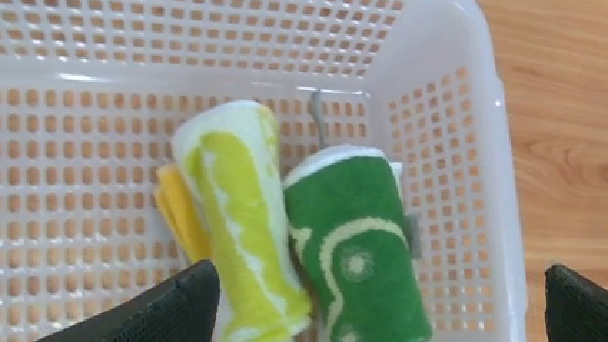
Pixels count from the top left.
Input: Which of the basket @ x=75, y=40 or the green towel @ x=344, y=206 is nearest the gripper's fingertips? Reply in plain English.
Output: The green towel is nearest.
